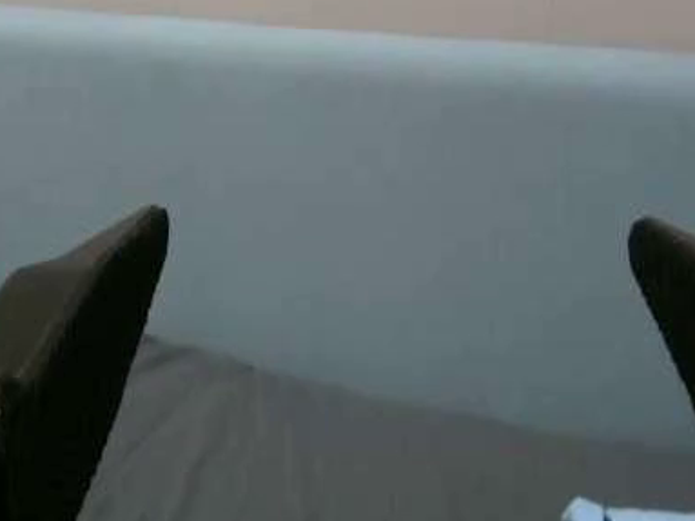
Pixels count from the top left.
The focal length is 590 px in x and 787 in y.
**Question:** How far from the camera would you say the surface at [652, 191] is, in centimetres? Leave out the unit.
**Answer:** 66.1

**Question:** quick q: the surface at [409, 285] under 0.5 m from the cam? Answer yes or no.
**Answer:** no

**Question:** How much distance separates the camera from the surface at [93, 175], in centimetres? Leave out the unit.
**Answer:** 83.3

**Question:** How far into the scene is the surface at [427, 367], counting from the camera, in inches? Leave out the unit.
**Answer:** 29.6

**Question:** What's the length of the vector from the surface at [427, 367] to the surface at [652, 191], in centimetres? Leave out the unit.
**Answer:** 30.5

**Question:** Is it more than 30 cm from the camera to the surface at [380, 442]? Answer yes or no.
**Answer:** yes

